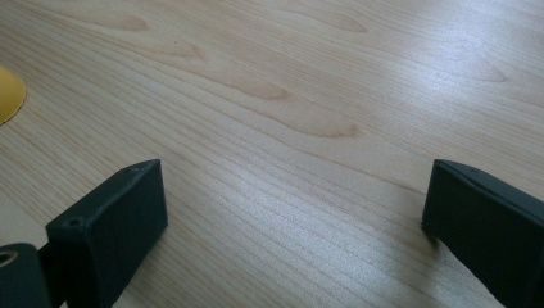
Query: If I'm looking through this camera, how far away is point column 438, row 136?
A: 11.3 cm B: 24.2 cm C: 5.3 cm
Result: A
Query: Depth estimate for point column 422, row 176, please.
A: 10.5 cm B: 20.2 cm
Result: A
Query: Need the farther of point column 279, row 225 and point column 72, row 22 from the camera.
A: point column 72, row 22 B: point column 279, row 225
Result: A
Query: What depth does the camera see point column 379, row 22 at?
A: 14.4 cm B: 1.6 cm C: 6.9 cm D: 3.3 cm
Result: A
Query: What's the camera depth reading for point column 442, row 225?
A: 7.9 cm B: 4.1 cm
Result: A
